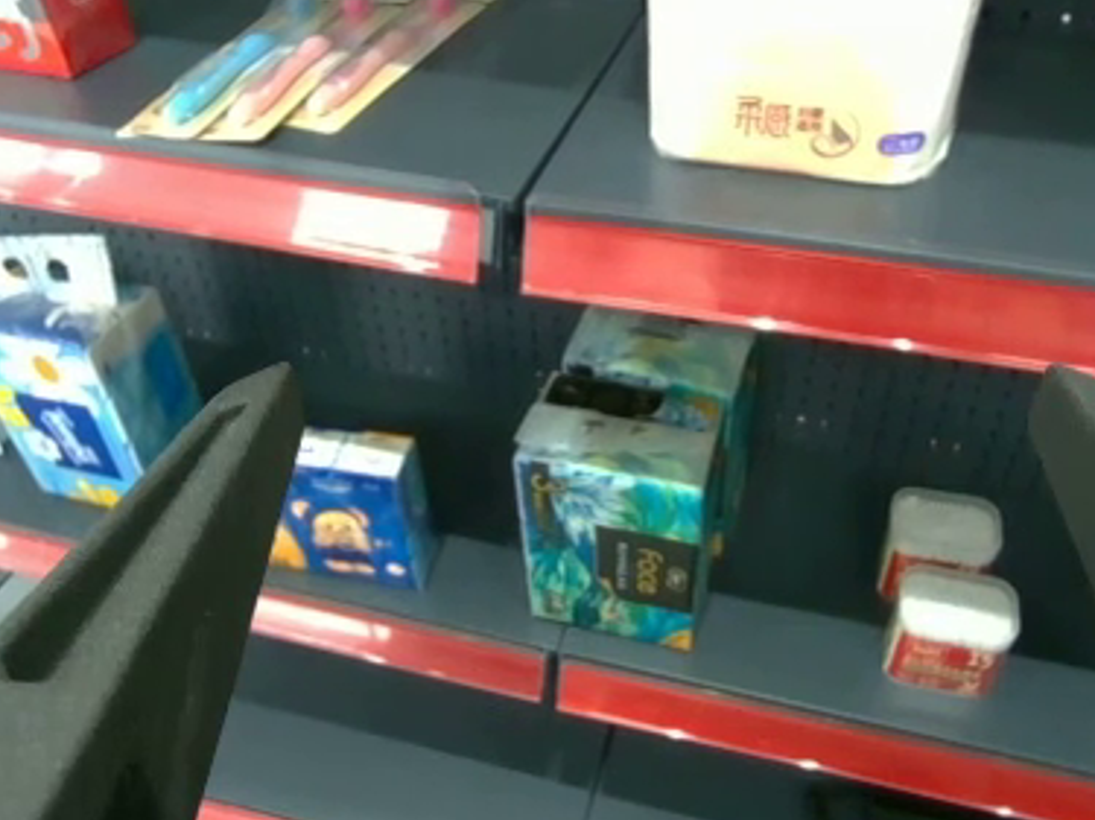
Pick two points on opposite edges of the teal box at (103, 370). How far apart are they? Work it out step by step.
Actual size ≈ 15.9 cm
Edge pixels: (7, 427), (171, 332)
Size in the image = √((171 − 7)² + (427 − 332)²) = 190 px
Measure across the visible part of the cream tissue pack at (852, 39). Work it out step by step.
Actual size ≈ 15.2 cm
Edge pixels: (652, 39), (970, 39)
Size in the image = 970 − 652 = 318 px
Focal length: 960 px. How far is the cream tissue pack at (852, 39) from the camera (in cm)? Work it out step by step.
Depth = focal length × actual size / size in the image = 960 × 15.2 / 318 = 45.9 cm
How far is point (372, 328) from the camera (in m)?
0.880
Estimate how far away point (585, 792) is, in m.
1.014
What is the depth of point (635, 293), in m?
0.480
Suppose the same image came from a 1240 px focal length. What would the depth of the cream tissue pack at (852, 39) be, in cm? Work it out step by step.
Depth = focal length × actual size / size in the image = 1240 × 15.2 / 318 = 59.3 cm
